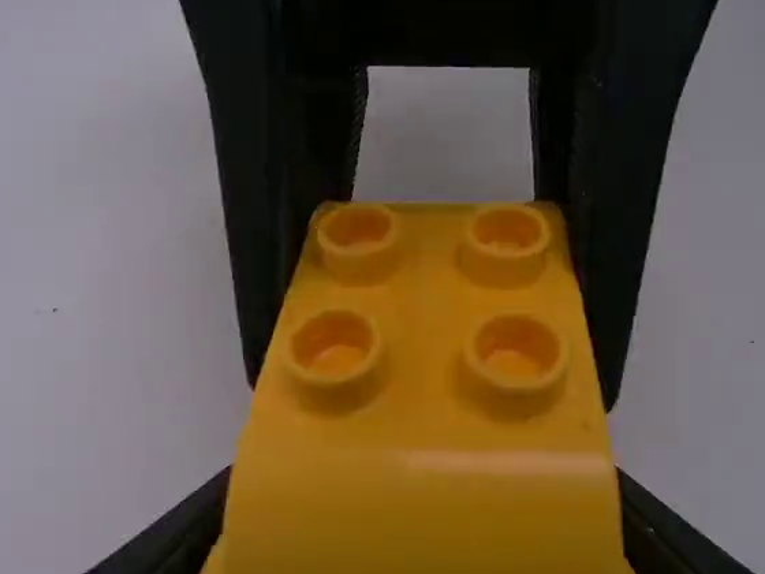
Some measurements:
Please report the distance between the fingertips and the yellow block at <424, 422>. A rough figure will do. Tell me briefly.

The Euclidean distance from the gripper fingertips to the yellow block at <424, 422> is 5 centimetres.

